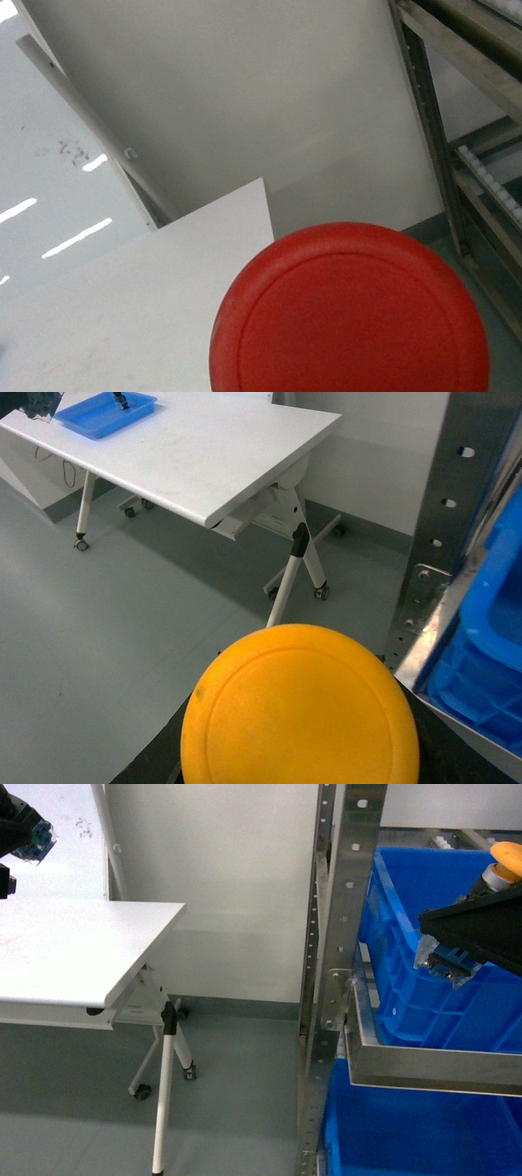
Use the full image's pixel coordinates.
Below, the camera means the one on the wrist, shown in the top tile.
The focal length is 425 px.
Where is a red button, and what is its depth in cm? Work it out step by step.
Position in the image: (351, 349)
Edge pixels: (209, 354), (488, 354)
Size in the image = 488 - 209 = 279 px
Real size ≈ 4.3 cm
Distance from the camera = focal length · real size / size in the image = 425 · 4.3 / 279 = 6.6 cm
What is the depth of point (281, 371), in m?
0.06
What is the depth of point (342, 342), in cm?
6.4
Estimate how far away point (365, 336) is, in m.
0.06
